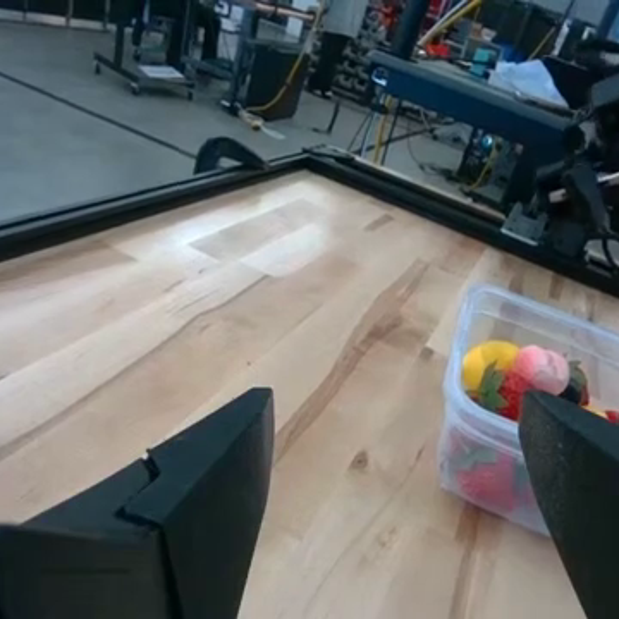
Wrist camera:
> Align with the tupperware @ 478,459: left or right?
right
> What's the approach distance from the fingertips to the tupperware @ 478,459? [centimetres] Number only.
15.3
